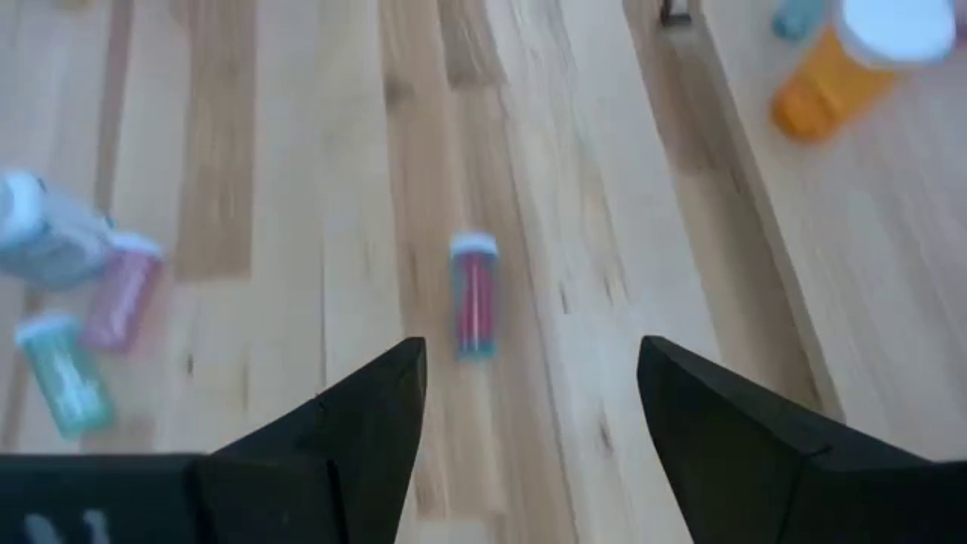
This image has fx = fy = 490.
Drawing a vertical divider line midway between the white-capped pink vial and the orange bottle seen at (x=887, y=37), which side of it is the white-capped pink vial on, left or right?
left

If a spotlight crossed the photo starting at the right edge, would it light the white-capped pink vial after or before lighting the centre?
after

Suppose the orange bottle seen at (x=887, y=37) were carried across to the other side of the gripper. Would the gripper then be to the right of it, as the camera sees it?
yes

Which is safer from a crop that removes the top part of the photo, the white-capped pink vial or the orange bottle seen at (x=887, y=37)?
the white-capped pink vial

